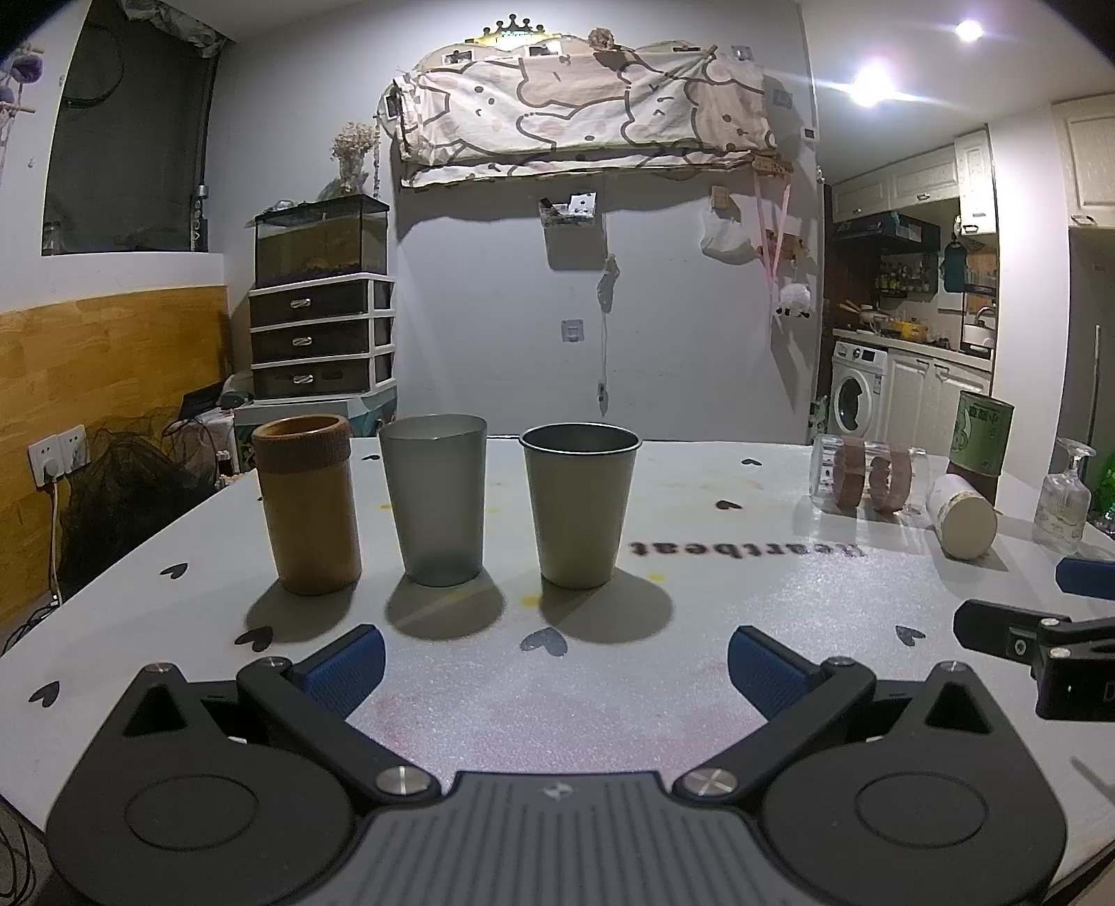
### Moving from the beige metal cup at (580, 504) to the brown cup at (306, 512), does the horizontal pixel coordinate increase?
no

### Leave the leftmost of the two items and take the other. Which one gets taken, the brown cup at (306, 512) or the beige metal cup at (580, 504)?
the beige metal cup

